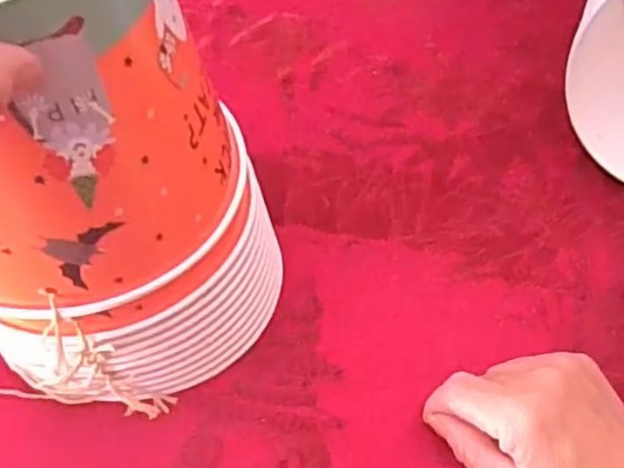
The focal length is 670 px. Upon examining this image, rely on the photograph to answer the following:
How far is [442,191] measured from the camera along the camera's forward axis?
1.531 ft

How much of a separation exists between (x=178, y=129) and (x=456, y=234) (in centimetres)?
20.7

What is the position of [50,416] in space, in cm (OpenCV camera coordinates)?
(-14.3, 10.5, 39.7)

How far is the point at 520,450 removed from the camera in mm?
296

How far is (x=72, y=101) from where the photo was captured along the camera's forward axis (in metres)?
0.266

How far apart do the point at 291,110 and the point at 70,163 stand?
0.901 ft

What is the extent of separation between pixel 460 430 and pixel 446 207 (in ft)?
0.581

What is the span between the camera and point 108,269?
31.7 cm

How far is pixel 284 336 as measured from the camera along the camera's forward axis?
0.409 meters

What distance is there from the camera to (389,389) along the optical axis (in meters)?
0.377

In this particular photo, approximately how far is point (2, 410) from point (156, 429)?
88 mm

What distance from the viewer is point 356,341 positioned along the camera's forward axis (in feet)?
1.306

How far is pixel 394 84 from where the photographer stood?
54.6 cm

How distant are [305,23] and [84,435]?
37.2 cm

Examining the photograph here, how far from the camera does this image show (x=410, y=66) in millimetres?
560

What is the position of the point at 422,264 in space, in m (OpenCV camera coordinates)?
(0.073, 0.021, 0.432)

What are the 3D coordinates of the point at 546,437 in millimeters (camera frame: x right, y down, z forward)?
(110, 95, 289)
